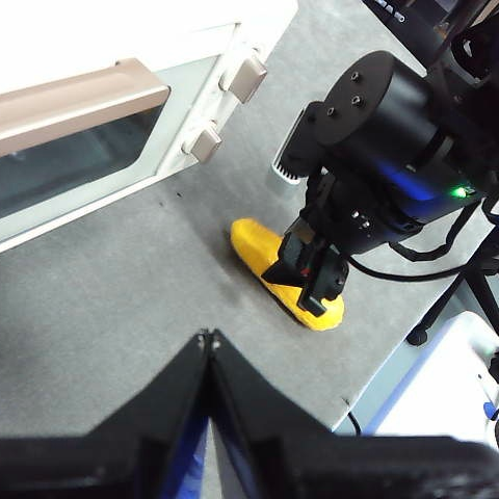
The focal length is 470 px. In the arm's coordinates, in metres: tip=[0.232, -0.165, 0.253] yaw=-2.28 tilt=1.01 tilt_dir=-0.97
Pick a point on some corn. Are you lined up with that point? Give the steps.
Corn: pixel (268, 265)
Spot straight below the gripper: (72, 491)
Error right in the picture: about 0.140 m
Error up in the picture: about 0.184 m
Picture right, in the arm's axes = (cos(yaw), sin(yaw)) = (cos(-2.28), sin(-2.28)) = (-0.651, -0.759)
Picture up, in the arm's axes = (-sin(yaw), cos(yaw)) = (0.759, -0.651)
Move = error right * picture right + error up * picture up = 0.140 * (-0.651, -0.759) + 0.184 * (0.759, -0.651) = (0.049, -0.226) m
New position = tip + move = (0.232, -0.165) + (0.049, -0.226) = (0.281, -0.391) m
Length of the move = sqrt(0.049^2 + (-0.226)^2) = 0.231 m
Lined up (within 0.02 m)? 0.231 >= 0.02, so no
